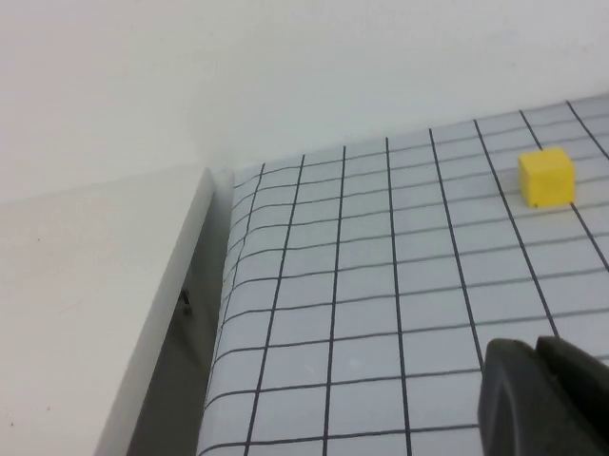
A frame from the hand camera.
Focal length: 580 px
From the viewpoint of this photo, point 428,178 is 56.2 cm away.
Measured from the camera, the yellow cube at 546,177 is 46.1 cm away.
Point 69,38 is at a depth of 62.2 cm.
